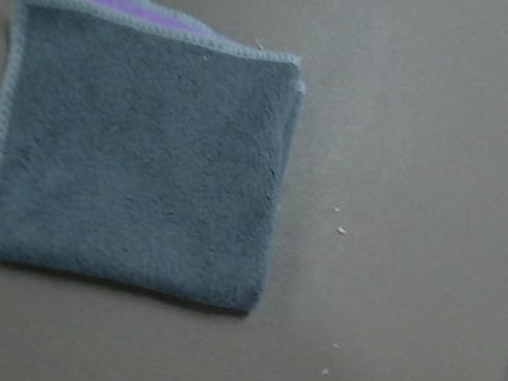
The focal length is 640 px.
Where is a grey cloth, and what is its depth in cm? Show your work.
Pixel: (134, 163)
Edges: (106, 278), (162, 27)
Size in the image = sqrt((162 - 106)^2 + (278 - 27)^2) = 257 px
Real size: about 11.6 cm
Depth = focal length * real size / size in the image = 640 * 11.6 / 257 = 28.9 cm
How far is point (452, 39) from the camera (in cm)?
34.8
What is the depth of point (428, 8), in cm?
34.6
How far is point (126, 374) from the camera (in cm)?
26.9
